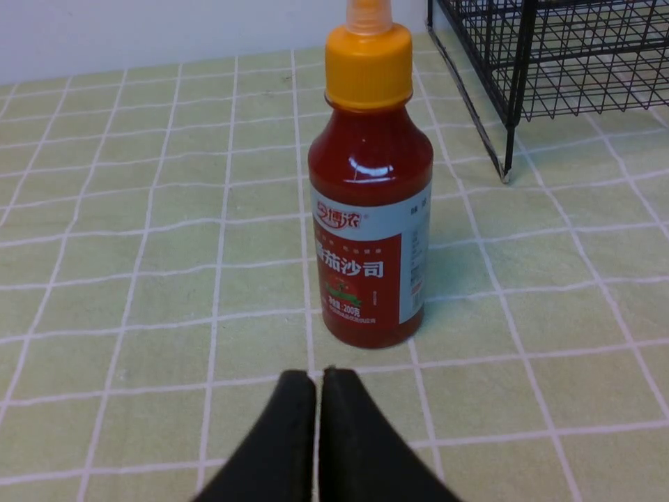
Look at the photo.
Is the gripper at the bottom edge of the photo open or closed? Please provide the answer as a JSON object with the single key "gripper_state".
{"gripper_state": "closed"}

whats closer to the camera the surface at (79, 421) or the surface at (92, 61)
the surface at (79, 421)

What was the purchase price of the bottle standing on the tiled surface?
The purchase price of the bottle cannot be determined from this photo.

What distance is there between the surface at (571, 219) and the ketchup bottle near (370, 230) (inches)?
approximately 6.3 in

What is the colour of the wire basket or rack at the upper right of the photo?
The wire basket or rack is black.

